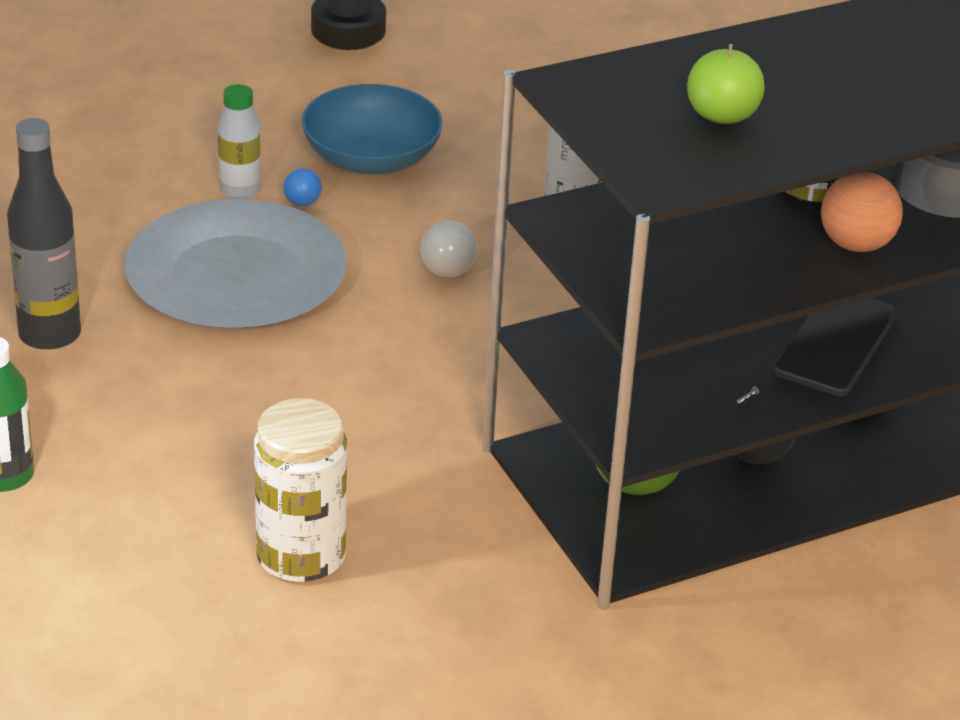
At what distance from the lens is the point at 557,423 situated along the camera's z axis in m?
2.21

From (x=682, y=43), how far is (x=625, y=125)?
0.14 meters

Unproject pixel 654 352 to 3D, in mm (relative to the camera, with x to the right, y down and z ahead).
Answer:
(137, -6, 1879)

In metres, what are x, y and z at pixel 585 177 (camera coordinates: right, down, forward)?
(0.109, -0.188, 2.464)

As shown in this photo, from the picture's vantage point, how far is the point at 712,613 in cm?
203.1

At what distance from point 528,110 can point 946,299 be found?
2.134ft

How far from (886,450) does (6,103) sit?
3.453 ft

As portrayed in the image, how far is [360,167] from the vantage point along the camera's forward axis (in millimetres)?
2498

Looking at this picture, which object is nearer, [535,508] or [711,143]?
[711,143]

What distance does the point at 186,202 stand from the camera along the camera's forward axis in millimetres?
2485

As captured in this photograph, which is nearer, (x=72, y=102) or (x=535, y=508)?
(x=535, y=508)

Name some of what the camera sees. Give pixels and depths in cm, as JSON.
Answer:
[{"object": "bottle", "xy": [239, 144], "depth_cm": 245.3}]

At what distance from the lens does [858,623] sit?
202.9cm

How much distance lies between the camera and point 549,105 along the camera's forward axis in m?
1.91

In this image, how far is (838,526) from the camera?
2.12 meters

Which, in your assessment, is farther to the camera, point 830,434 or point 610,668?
point 830,434

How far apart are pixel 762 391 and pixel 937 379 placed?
157 millimetres

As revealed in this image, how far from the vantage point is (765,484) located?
84.87 inches
